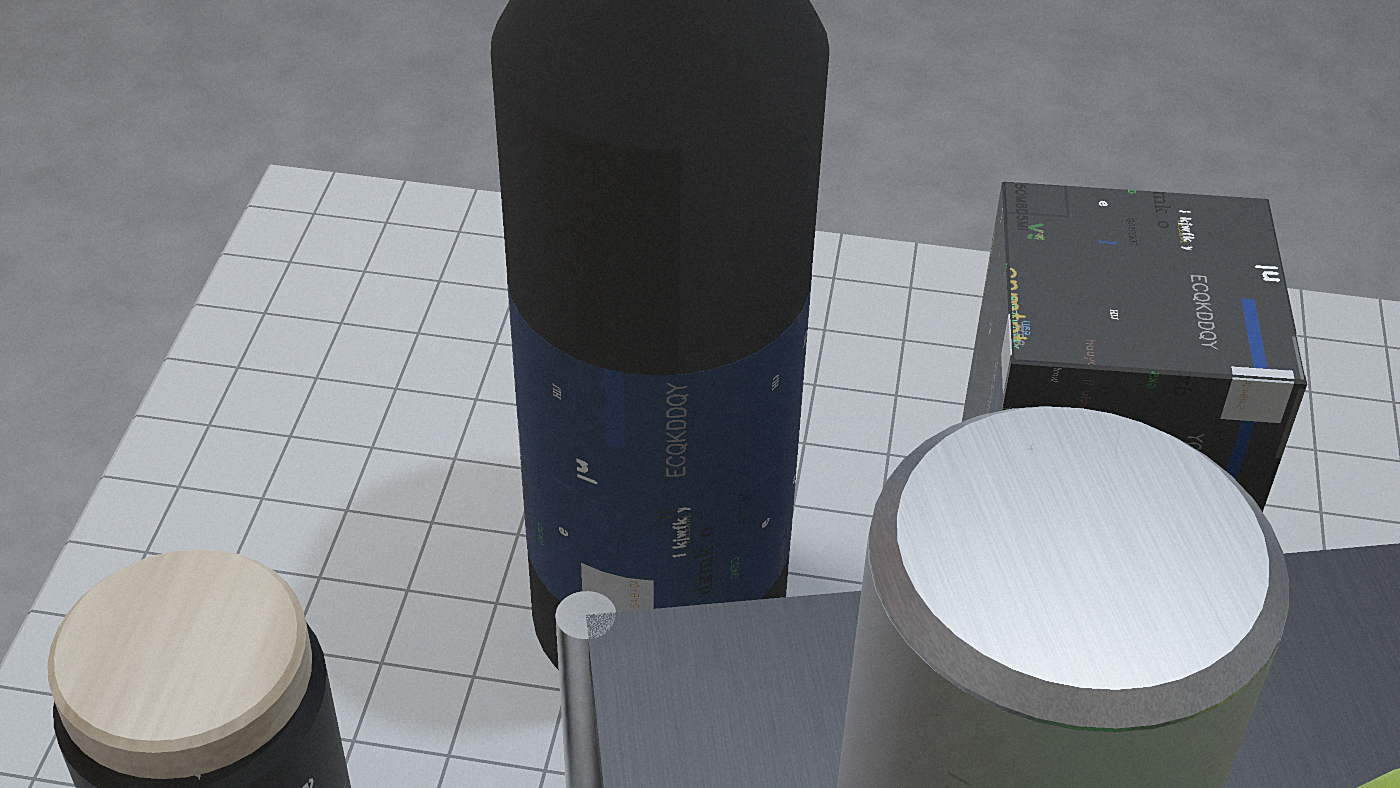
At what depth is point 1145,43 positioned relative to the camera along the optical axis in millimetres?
2045

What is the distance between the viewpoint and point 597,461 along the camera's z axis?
0.537 meters

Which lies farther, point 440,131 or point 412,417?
point 440,131

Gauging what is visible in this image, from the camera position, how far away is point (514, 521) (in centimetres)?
67.4

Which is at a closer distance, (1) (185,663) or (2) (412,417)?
(1) (185,663)

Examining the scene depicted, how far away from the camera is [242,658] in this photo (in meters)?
0.455

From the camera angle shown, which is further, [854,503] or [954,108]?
[954,108]

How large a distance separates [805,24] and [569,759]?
0.194 metres

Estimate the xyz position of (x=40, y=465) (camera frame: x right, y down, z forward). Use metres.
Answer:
(-0.557, 0.060, 1.575)

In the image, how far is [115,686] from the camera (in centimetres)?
44.8

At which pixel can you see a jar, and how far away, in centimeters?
[193,680], 45.0 centimeters

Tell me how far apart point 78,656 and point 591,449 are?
15.3 centimetres

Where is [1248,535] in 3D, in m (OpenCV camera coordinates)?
(0.086, 0.022, 0.294)

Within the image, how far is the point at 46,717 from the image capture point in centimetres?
61.1

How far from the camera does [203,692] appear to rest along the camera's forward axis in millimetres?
447

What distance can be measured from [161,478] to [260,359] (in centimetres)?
6.9

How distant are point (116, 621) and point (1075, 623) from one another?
0.892 ft

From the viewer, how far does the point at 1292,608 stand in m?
0.439
